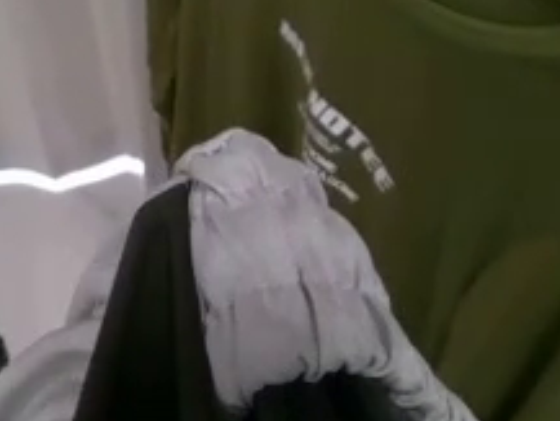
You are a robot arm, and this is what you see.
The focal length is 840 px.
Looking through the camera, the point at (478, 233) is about 47.1 centimeters away.
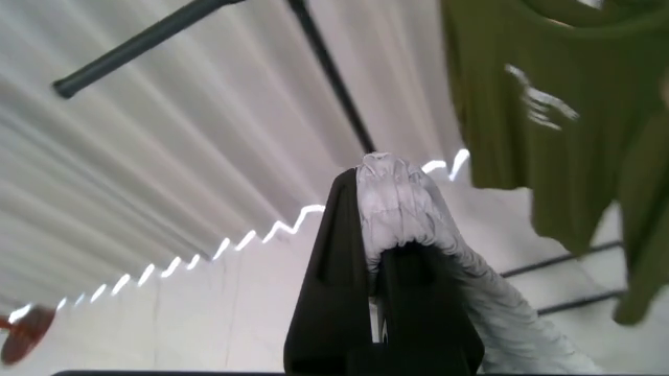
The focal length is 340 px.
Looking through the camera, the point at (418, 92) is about 123.1 centimeters away.
